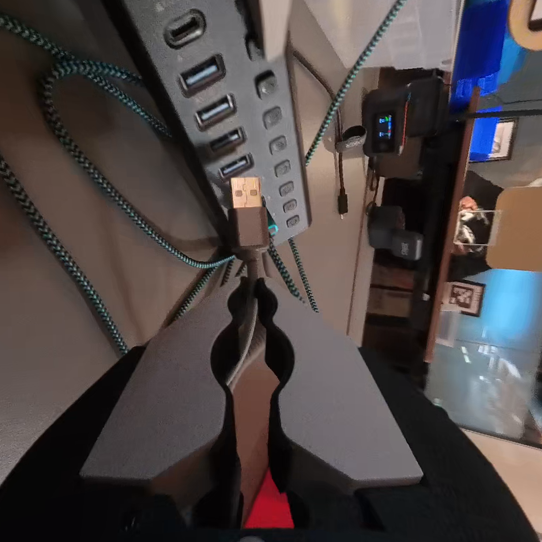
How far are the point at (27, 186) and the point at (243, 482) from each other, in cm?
Roughly 27.9 cm
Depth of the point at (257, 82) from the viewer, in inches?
Roughly 5.2 in
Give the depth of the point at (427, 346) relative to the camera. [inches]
Roughly 67.5 in
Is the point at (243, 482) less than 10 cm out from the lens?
No
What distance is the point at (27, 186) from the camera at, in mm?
Roughly 112 mm
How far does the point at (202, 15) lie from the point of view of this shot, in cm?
Roughly 10.8 cm
